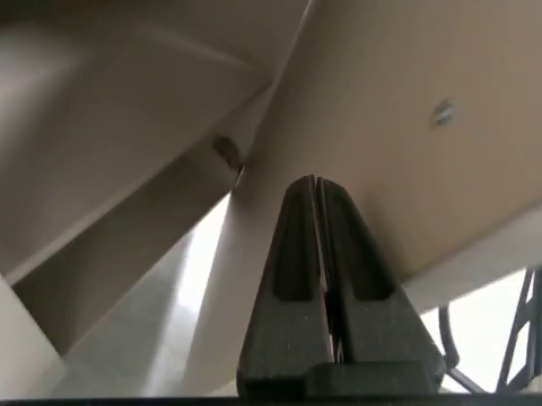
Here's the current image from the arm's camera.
Can you tell how far the spot at pixel <157, 200> is from the camera (inches)? Roughly is fine.
Answer:
Around 26 inches.
From the camera, how far is the spot at pixel <54, 213> (inches)? Roughly is fine.
Answer:
It's about 12 inches away.
What's the range from the camera to the spot at pixel <9, 76> (inches)? Roughly is fine.
Answer:
Looks like 15 inches.
Judge whether the spot at pixel <42, 157> lies more than 30 inches away from the camera.
Answer:
Nope
how far is it the spot at pixel <308, 32> to the spot at pixel <157, 200>
Give it in inches. Roughly is fine.
Answer:
That's roughly 16 inches.
Need to know if the spot at pixel <120, 179> is further from the camera than the spot at pixel <308, 32>.
Answer:
Nope
